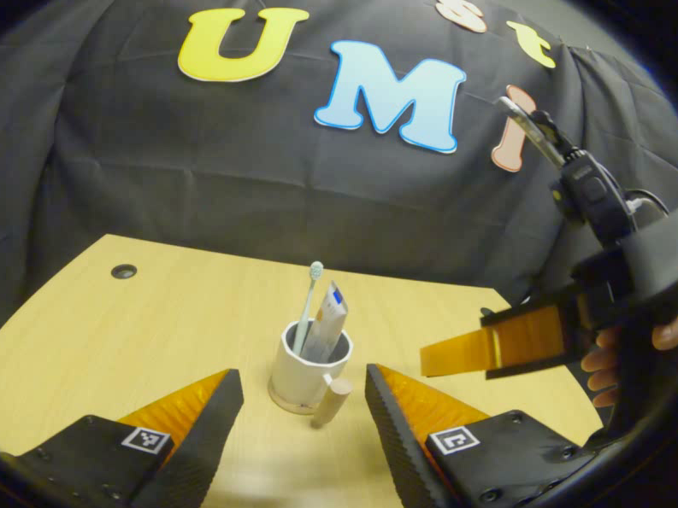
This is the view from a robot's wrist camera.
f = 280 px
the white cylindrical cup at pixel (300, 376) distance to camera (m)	0.289
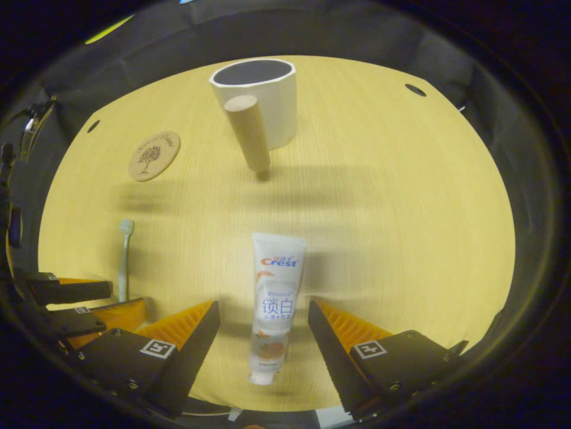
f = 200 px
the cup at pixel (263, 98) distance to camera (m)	0.123
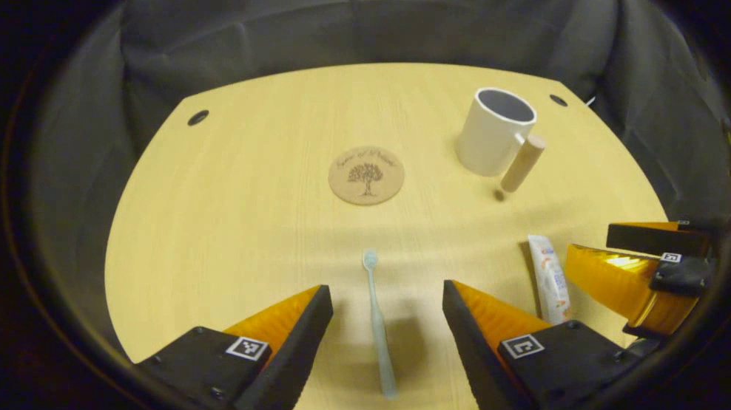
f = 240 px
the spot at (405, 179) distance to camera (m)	0.296
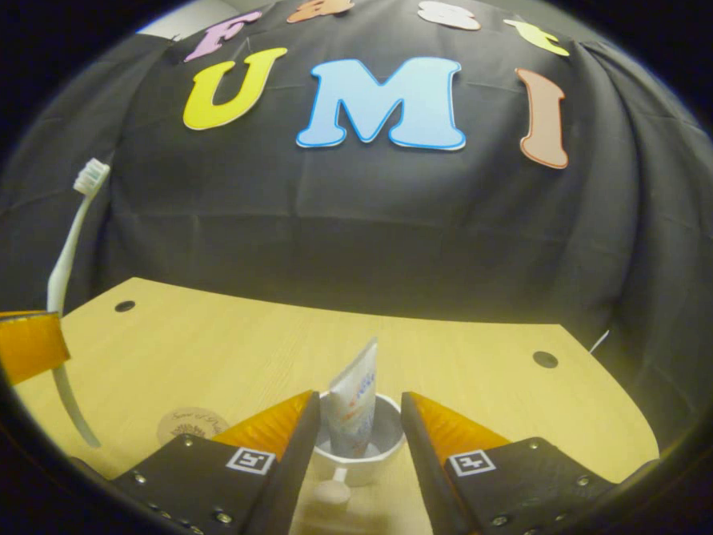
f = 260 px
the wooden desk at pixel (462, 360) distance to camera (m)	0.330
